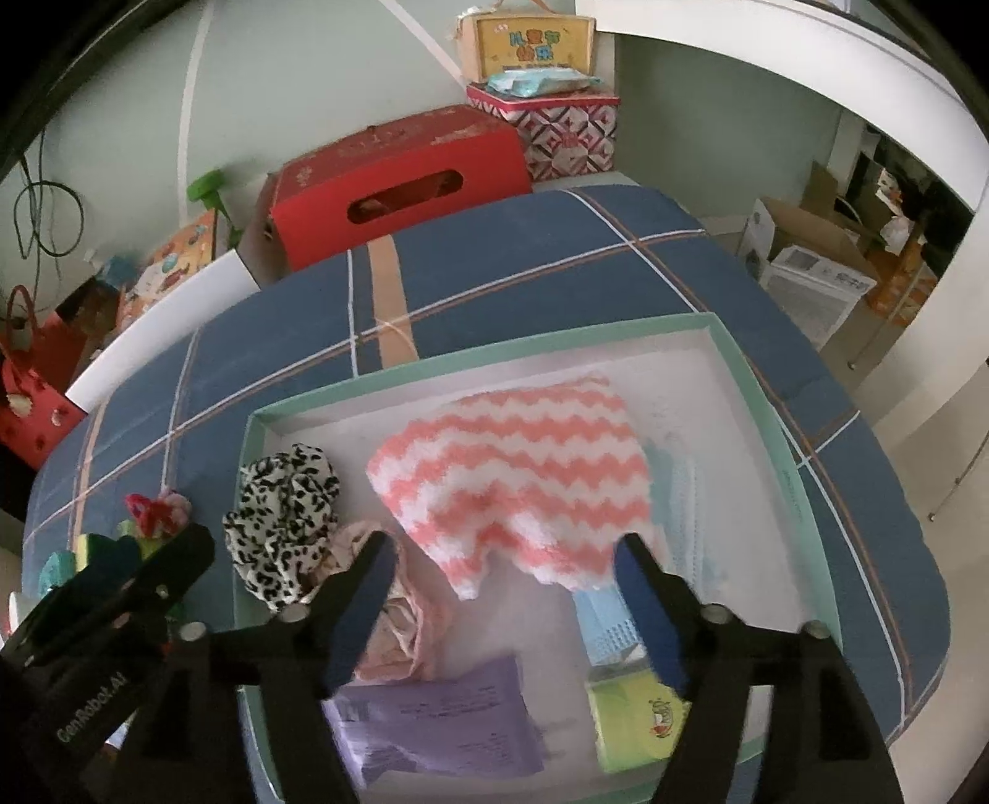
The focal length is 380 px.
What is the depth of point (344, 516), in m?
0.19
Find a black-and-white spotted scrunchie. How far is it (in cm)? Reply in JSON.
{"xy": [279, 529], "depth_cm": 15.9}
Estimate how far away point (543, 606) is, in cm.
16.6
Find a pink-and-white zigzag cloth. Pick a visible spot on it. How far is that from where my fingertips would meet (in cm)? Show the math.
Where the fingertips would meet: pixel (503, 541), depth: about 12.9 cm
Pink-and-white zigzag cloth: pixel (533, 475), depth: about 14.2 cm
Ahead = object depth - fingertip depth = 14.2 - 12.9 = 1.3 cm
Right of the fingertips: about 1.1 cm
Down from the fingertips: about -2.2 cm
Distance = sqrt(ahead^2 + right^2 + down^2) = sqrt(1.3^2 + 1.1^2 + (-2.2)^2) = 2.8 cm
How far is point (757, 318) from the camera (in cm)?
23.2
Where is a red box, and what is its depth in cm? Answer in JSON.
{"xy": [382, 180], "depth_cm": 37.3}
